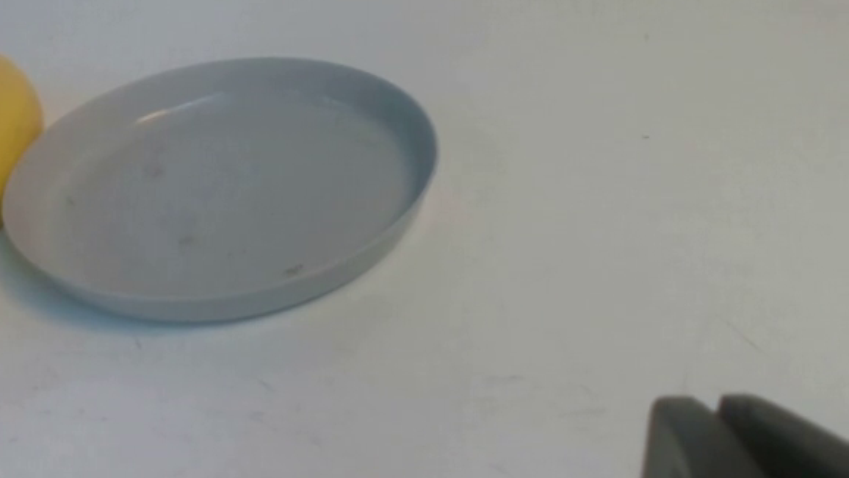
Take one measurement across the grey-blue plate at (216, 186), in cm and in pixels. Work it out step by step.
Physical size: about 19.0 cm
Edge pixels: (3, 219), (435, 165)
Size in the image = sqrt((435 - 3)^2 + (219 - 165)^2) = 435 px
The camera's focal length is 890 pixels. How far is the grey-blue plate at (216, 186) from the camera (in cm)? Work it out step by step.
Distance from the camera = focal length * physical size / size in the image = 890 * 19.0 / 435 = 38.9 cm
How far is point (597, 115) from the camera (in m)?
0.441
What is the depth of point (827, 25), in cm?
48.7
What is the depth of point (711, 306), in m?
0.334
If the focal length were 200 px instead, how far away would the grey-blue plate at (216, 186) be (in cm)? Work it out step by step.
Distance from the camera = focal length * physical size / size in the image = 200 * 19.0 / 435 = 8.7 cm
